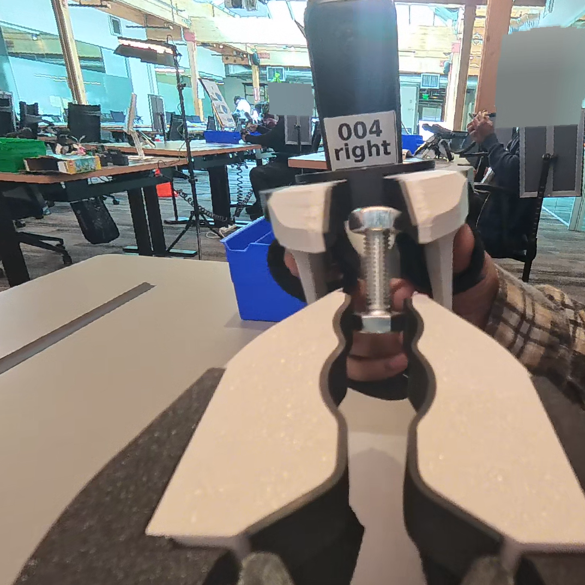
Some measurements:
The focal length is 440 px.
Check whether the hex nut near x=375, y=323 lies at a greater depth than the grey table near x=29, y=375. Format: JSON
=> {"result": false}
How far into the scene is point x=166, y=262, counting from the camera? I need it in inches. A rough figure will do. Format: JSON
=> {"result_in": 33}
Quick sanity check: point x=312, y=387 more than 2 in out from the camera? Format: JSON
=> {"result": true}
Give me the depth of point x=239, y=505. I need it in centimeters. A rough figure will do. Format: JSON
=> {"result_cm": 7}
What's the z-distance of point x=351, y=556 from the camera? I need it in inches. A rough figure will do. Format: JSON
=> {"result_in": 9}
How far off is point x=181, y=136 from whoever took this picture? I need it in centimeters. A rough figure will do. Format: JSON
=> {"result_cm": 550}
